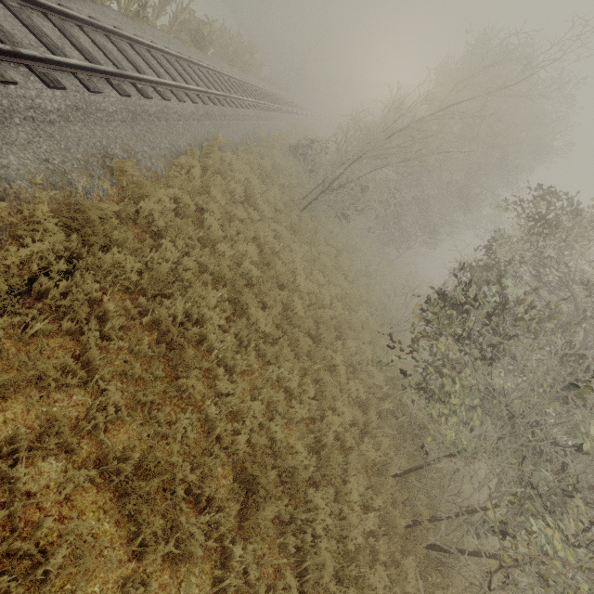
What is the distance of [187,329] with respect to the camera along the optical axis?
18.4ft

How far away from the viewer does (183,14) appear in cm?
1485

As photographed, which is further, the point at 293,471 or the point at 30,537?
the point at 293,471

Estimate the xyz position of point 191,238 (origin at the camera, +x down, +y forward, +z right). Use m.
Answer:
(-1.36, 6.95, -2.47)

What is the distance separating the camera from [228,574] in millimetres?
3658

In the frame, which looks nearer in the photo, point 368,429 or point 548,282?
point 368,429

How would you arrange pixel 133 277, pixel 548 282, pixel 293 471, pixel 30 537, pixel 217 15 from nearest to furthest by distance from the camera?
pixel 30 537, pixel 133 277, pixel 293 471, pixel 548 282, pixel 217 15

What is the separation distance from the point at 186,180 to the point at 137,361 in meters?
4.99

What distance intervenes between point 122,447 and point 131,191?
4691 mm

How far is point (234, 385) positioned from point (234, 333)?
138cm

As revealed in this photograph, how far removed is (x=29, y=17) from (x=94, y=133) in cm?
269

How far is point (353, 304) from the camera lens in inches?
501

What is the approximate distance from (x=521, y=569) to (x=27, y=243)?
10.2 metres

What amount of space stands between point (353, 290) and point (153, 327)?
33.2 feet

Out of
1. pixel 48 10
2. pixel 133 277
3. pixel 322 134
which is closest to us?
pixel 133 277

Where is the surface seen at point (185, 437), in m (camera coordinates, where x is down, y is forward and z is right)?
(2.10, 4.43, -1.67)

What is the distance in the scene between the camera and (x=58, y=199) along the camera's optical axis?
4.63 m

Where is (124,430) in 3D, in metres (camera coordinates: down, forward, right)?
(1.75, 3.90, -2.26)

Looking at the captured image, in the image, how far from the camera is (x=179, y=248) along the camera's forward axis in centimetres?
623

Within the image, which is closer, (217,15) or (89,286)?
(89,286)

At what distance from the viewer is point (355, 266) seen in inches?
661

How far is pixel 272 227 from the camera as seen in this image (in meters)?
10.4

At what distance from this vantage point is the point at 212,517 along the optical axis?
3887mm
